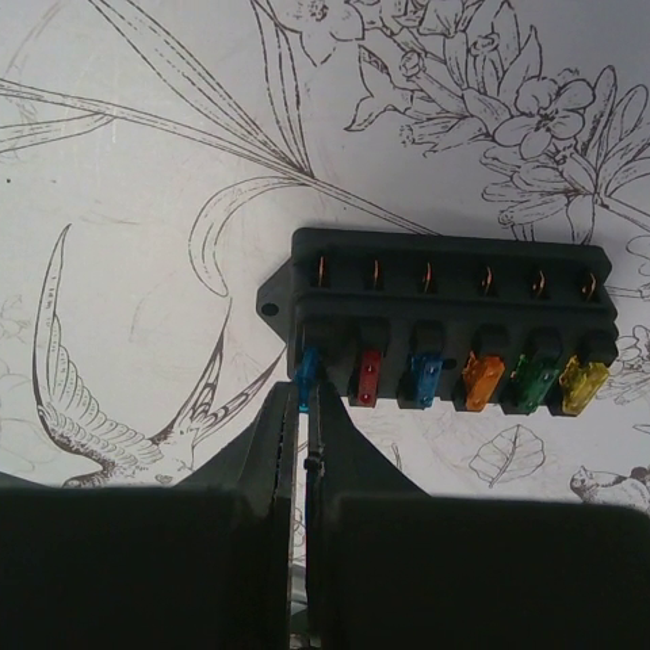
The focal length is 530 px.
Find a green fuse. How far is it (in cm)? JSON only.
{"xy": [535, 378], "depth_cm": 14.7}
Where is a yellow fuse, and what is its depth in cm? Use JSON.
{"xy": [580, 379], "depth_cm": 15.2}
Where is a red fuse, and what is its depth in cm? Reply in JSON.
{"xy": [369, 371], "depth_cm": 14.5}
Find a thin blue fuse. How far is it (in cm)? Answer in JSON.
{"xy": [427, 366], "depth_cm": 14.4}
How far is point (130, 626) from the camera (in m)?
0.029
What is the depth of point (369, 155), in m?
0.141
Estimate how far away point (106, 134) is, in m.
0.137
